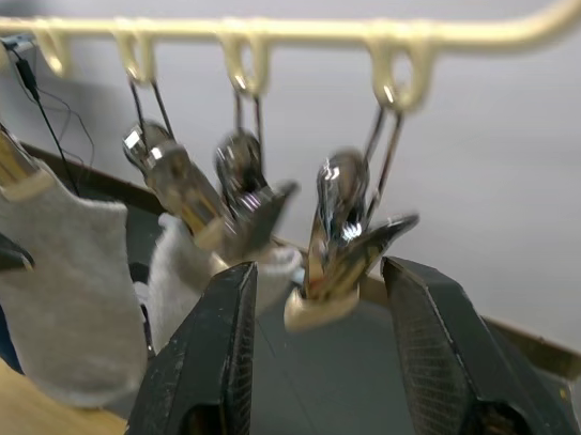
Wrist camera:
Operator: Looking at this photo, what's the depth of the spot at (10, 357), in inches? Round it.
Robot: around 11 inches
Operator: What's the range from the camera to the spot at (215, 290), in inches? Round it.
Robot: around 3 inches
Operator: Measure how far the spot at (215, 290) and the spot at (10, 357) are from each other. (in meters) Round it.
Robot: around 0.26 meters
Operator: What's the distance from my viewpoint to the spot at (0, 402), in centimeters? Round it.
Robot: around 32 centimeters
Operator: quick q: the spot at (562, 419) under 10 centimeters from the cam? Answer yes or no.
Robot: yes
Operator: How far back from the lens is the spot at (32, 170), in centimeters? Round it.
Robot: around 19 centimeters
